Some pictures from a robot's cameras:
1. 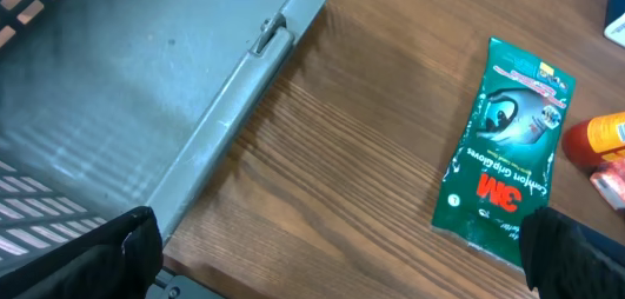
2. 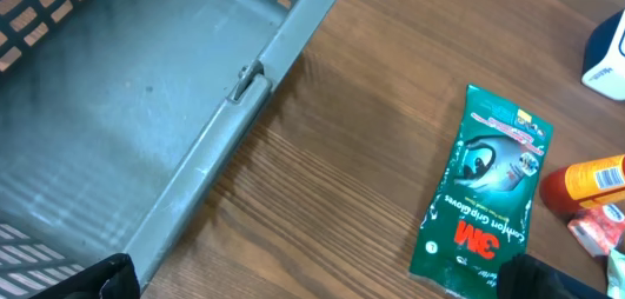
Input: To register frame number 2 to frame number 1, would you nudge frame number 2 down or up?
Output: Up.
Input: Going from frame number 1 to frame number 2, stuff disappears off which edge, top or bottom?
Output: Bottom.
